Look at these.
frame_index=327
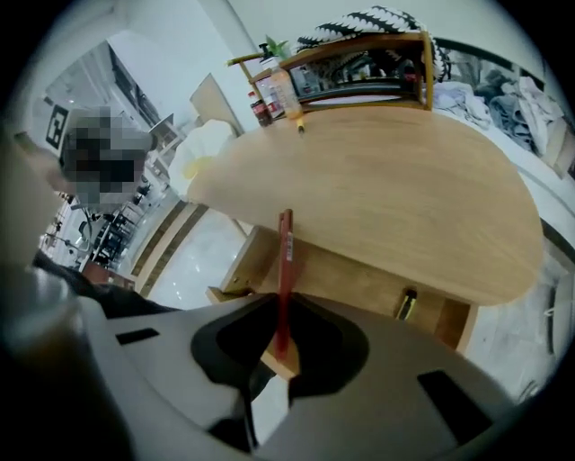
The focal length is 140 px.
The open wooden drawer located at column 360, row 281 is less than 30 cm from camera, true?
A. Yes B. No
A
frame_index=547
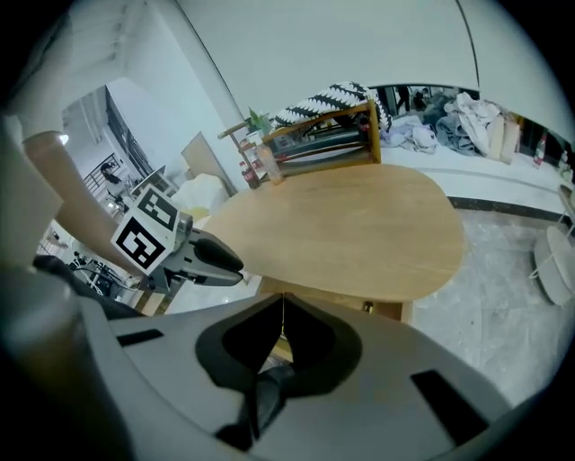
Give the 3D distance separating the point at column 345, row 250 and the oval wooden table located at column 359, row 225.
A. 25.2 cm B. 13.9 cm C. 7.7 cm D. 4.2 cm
C
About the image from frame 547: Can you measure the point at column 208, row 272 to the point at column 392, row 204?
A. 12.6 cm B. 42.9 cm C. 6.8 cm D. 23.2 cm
B
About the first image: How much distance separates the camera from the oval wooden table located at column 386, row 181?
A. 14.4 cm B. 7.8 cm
A
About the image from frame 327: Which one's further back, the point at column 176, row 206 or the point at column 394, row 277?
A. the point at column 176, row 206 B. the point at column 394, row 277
A
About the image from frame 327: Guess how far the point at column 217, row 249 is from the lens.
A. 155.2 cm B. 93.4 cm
B
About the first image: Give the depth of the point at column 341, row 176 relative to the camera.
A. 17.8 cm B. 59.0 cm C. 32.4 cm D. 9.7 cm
A
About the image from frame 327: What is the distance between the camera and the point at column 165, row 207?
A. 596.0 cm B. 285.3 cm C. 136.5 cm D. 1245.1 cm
C
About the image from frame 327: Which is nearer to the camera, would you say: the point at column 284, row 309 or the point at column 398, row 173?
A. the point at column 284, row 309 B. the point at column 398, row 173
A
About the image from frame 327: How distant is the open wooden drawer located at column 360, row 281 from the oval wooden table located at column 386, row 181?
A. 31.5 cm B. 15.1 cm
B
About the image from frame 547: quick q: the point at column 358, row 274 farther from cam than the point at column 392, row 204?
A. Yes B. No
B
